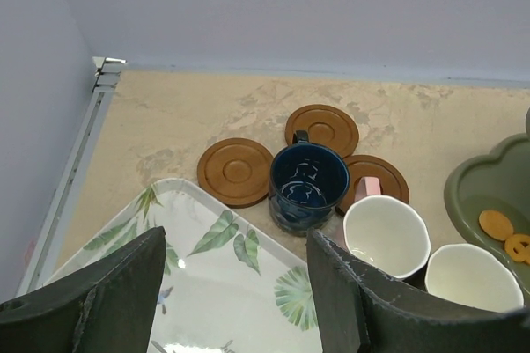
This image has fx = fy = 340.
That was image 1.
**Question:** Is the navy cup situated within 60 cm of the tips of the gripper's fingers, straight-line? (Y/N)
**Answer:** Y.

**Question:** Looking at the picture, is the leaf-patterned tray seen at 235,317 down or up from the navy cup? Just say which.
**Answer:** down

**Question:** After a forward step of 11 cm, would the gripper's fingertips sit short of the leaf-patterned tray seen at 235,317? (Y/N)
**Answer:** N.

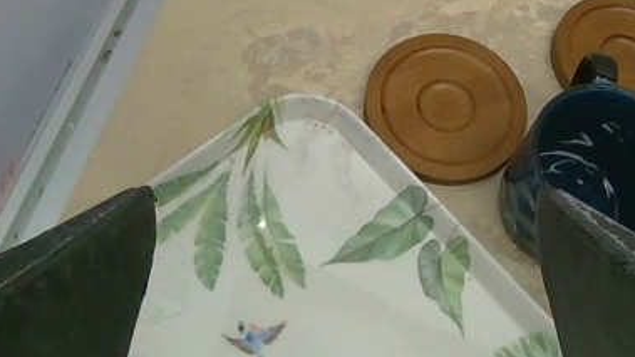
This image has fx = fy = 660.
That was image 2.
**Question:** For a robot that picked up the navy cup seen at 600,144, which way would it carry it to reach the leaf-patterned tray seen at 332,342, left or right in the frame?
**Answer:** left

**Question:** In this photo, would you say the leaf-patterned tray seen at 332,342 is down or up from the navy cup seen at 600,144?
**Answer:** down

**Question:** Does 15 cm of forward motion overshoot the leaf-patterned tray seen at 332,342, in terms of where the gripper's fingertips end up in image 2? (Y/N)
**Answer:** Y.

